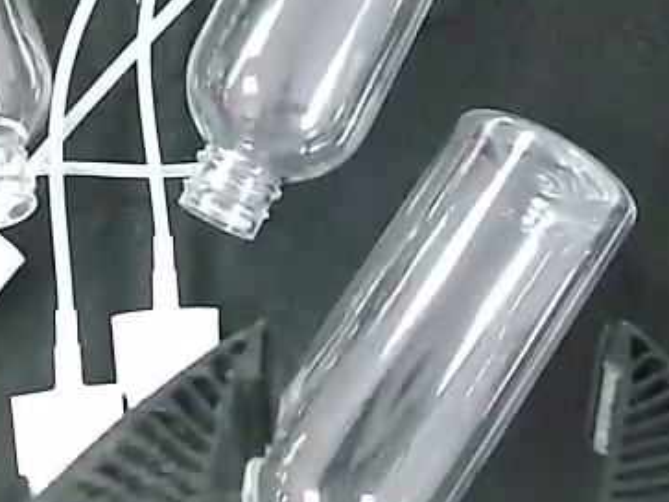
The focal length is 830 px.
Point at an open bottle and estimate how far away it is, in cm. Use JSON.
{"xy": [450, 344], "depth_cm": 15.8}
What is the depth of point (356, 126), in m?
0.181
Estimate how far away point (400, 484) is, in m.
0.156
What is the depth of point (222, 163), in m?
0.175
